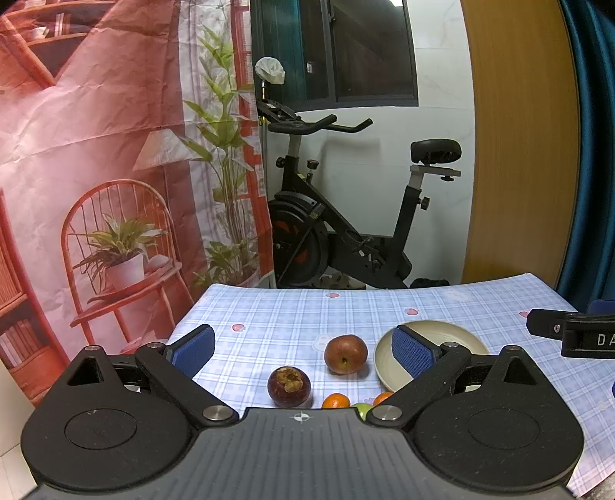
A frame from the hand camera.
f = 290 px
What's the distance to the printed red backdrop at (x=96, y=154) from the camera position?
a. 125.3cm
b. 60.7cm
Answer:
b. 60.7cm
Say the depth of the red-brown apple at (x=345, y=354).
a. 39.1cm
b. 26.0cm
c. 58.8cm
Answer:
a. 39.1cm
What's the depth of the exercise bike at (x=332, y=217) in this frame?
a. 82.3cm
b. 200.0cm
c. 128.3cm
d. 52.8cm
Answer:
c. 128.3cm
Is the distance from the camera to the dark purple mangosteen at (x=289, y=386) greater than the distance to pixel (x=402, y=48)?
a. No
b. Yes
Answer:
a. No
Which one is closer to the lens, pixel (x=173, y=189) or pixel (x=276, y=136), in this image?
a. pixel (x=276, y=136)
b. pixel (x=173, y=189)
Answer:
b. pixel (x=173, y=189)
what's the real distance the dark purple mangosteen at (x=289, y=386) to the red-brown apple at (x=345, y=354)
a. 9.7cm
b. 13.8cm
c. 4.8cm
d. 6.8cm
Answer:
a. 9.7cm
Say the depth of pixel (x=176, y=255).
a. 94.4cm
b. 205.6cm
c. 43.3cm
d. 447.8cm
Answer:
a. 94.4cm
